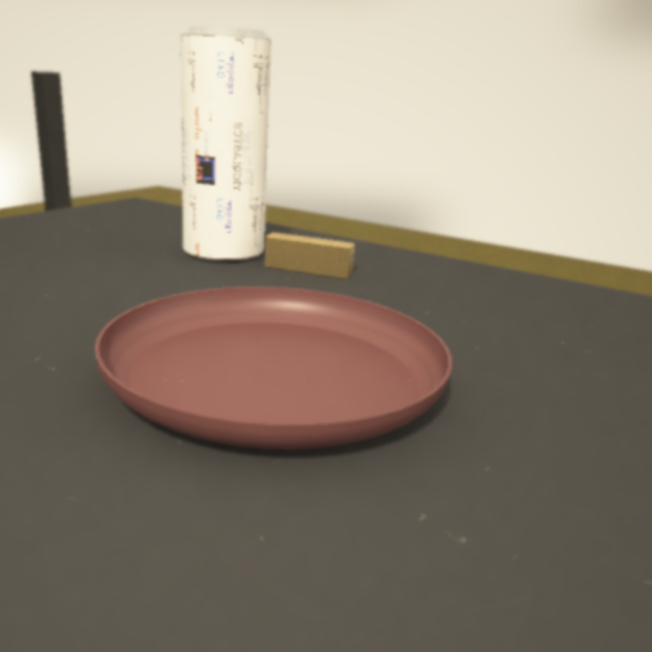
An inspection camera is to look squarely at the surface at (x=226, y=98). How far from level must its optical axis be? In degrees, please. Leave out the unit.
0

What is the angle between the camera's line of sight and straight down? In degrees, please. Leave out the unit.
70

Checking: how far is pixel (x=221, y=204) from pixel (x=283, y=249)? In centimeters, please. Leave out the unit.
4.6

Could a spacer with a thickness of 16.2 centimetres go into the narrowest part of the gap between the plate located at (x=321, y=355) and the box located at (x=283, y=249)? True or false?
False

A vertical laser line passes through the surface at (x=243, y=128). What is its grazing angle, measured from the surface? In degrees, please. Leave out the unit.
0

